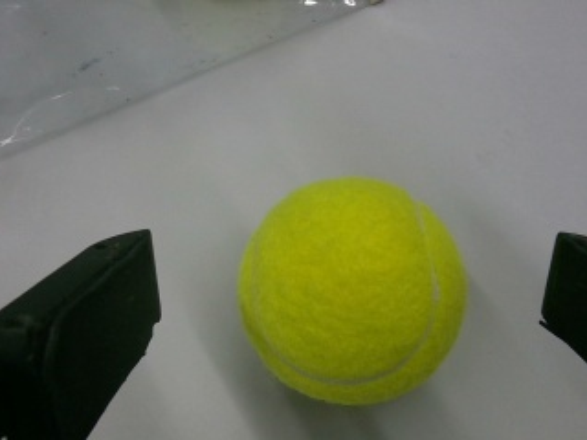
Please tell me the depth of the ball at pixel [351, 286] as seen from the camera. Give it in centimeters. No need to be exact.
9

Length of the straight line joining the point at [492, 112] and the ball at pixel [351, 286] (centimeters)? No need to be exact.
14

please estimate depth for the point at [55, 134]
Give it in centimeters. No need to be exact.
19

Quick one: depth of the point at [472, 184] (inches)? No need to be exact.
7

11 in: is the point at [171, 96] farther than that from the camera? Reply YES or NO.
NO

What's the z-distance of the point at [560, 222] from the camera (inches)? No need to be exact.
6

